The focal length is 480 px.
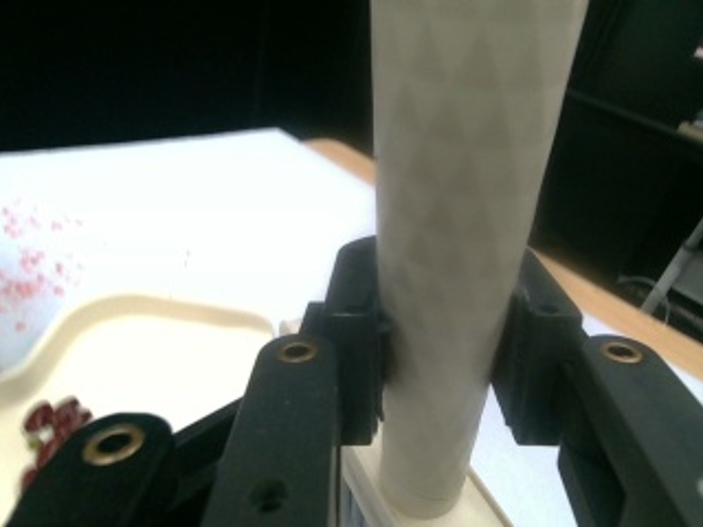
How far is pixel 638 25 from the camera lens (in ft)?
4.936

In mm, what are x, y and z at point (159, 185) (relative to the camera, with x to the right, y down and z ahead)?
(-164, -67, 425)

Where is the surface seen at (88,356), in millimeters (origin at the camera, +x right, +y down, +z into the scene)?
(-135, 48, 259)

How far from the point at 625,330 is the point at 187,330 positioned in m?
0.359

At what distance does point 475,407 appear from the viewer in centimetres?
9.3

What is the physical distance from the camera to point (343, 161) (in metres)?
0.595

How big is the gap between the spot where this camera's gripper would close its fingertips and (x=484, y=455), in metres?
0.178

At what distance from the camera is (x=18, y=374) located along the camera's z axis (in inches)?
9.07

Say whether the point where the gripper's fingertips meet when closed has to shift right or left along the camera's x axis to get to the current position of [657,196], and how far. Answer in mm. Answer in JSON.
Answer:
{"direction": "right", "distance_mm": 949}

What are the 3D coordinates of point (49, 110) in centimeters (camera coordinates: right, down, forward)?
(-57.8, -29.5, 96.8)

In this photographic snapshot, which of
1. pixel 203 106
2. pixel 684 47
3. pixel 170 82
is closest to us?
pixel 170 82

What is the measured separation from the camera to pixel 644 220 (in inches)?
57.83

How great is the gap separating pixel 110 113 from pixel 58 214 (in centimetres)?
80.8

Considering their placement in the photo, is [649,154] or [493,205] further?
[649,154]

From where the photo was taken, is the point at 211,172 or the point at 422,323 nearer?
the point at 422,323

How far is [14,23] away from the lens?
86.3 centimetres

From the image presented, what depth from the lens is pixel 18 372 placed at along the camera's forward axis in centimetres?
23.2

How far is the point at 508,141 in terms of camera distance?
60mm

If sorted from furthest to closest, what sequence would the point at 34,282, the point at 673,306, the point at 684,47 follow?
the point at 673,306, the point at 684,47, the point at 34,282

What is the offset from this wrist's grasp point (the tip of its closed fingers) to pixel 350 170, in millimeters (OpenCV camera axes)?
(-18, -118, 463)

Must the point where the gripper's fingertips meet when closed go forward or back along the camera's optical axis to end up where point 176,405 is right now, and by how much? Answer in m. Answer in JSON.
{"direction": "forward", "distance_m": 0.133}

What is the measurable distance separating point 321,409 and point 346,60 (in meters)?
1.504

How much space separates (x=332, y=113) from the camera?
5.013 ft

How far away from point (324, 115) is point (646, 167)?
41.29 inches

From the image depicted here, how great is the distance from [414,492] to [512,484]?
15.3 cm

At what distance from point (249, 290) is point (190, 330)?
53mm

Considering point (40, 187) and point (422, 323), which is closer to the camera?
point (422, 323)
